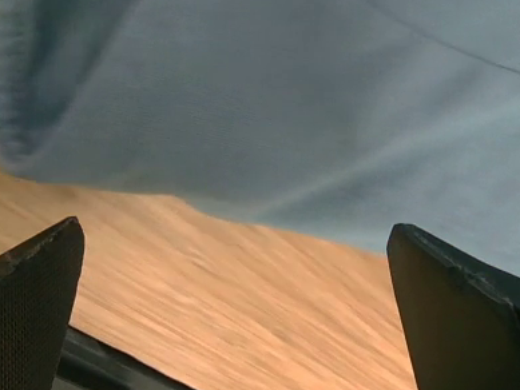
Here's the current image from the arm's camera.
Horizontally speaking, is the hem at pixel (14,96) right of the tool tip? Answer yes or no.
No
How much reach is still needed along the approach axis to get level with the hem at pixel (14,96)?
The along-axis distance from the fingertips to the hem at pixel (14,96) works out to 2.3 cm.
